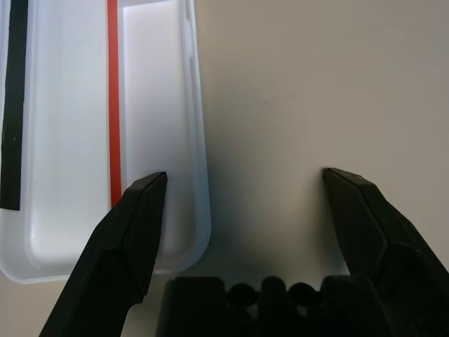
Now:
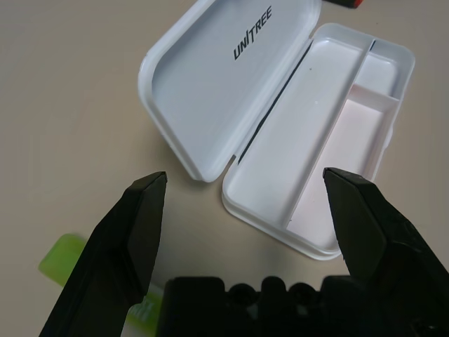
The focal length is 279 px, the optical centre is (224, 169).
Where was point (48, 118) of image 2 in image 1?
out of view
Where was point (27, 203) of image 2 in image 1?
out of view
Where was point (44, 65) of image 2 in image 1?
out of view
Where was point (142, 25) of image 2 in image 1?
out of view
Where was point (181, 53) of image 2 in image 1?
out of view
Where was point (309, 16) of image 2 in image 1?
out of view
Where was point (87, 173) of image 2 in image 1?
out of view
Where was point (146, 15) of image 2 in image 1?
out of view
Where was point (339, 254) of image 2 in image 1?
hidden
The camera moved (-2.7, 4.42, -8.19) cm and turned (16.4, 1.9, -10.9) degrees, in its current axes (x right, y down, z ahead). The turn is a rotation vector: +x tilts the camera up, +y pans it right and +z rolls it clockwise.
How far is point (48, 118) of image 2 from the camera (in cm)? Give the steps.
Match in image 1: out of view, so can't triangulate
Depth ≈ 20.9 cm
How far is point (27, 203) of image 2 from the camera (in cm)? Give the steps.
Match in image 1: out of view, so can't triangulate
Depth ≈ 17.7 cm
